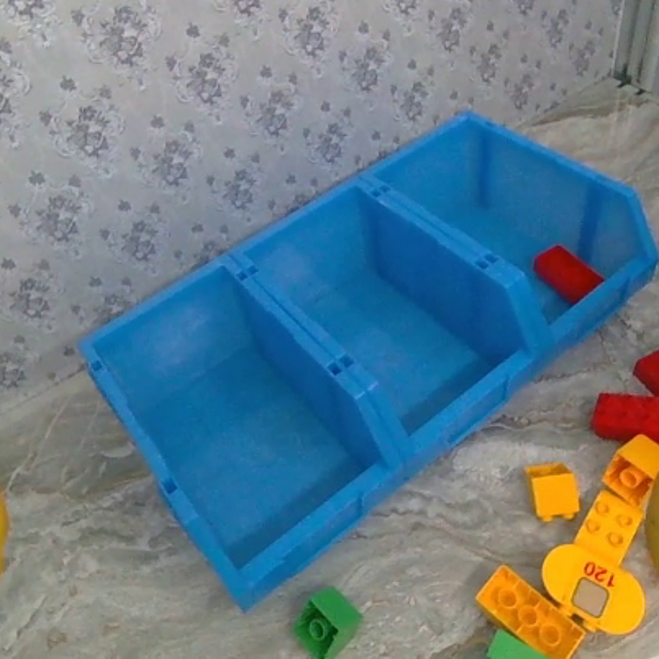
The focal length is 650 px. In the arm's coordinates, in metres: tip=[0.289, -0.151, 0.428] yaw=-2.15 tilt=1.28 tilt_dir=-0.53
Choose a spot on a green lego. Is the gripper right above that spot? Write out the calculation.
Green lego: pixel (328, 622)
Where the gripper would land: below the picture
Offset right in the picture: about -0.058 m
Offset up in the picture: about 0.116 m
Picture right, in the arm's axes = (cos(yaw), sin(yaw)) = (cos(-2.15), sin(-2.15)) = (-0.547, -0.837)
Picture up, in the arm's axes = (-sin(yaw), cos(yaw)) = (0.837, -0.547)
Move = offset right * picture right + offset up * picture up = -0.058 * (-0.547, -0.837) + 0.116 * (0.837, -0.547) = (0.129, -0.015) m
New position = tip + move = (0.289, -0.151) + (0.129, -0.015) = (0.418, -0.166) m
Length of the move = sqrt(0.129^2 + (-0.015)^2) = 0.130 m
Lined up (within 0.02 m)? 0.130 >= 0.02, so no
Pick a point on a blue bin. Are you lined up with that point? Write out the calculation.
Blue bin: pixel (307, 371)
Where the gripper would land: below the picture
Offset right in the picture: about -0.064 m
Offset up in the picture: about 0.287 m
Picture right, in the arm's axes = (cos(yaw), sin(yaw)) = (cos(-2.15), sin(-2.15)) = (-0.547, -0.837)
Picture up, in the arm's axes = (-sin(yaw), cos(yaw)) = (0.837, -0.547)
Move = offset right * picture right + offset up * picture up = -0.064 * (-0.547, -0.837) + 0.287 * (0.837, -0.547) = (0.275, -0.103) m
New position = tip + move = (0.289, -0.151) + (0.275, -0.103) = (0.564, -0.254) m
Length of the move = sqrt(0.275^2 + (-0.103)^2) = 0.294 m
Lined up (within 0.02 m)? 0.294 >= 0.02, so no
